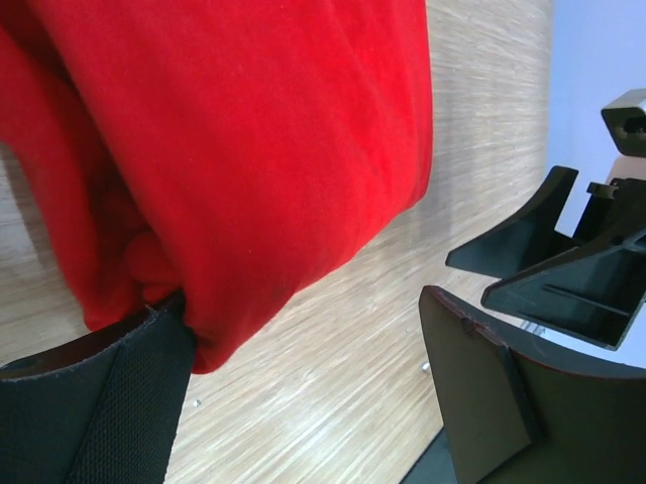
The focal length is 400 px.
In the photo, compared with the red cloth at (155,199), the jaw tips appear lower.
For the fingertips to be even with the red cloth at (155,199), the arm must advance 0.8 centimeters.
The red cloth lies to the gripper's left.
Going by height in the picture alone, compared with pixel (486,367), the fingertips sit higher.
